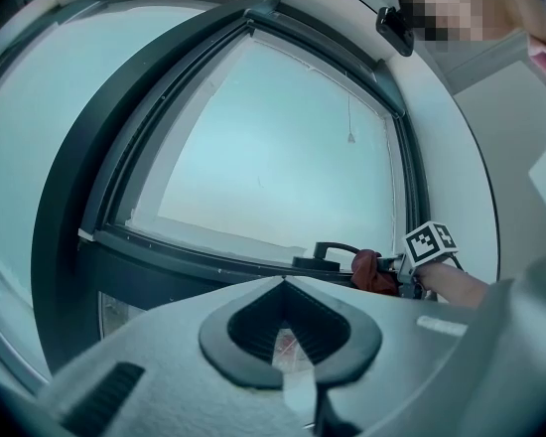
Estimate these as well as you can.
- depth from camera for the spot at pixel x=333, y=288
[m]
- The distance from the camera to the spot at pixel x=333, y=288 is 0.087 metres.
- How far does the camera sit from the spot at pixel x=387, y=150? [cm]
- In this image, the depth of the spot at pixel x=387, y=150 is roughly 53.9 centimetres.
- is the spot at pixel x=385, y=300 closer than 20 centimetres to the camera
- yes
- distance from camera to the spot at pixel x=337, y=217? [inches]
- The spot at pixel x=337, y=217 lies at roughly 15.0 inches from the camera.
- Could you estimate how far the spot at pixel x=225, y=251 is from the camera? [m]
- Seen from the camera, the spot at pixel x=225, y=251 lies at a depth of 0.281 metres.
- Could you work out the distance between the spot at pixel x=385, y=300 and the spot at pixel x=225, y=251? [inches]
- Taking depth into account, the spot at pixel x=385, y=300 and the spot at pixel x=225, y=251 are 10.4 inches apart.
